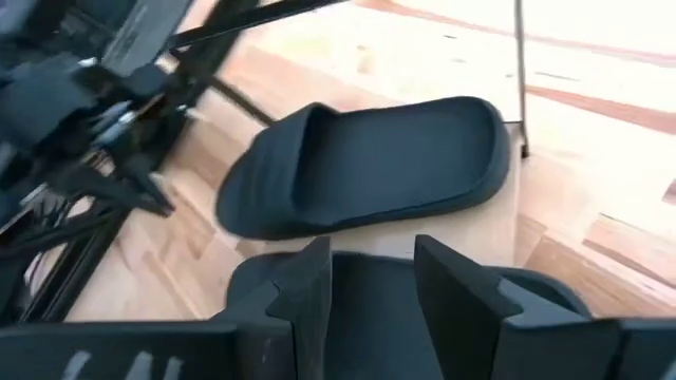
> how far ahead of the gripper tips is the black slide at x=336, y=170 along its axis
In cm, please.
About 14.8 cm
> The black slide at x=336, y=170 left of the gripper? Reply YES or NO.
YES
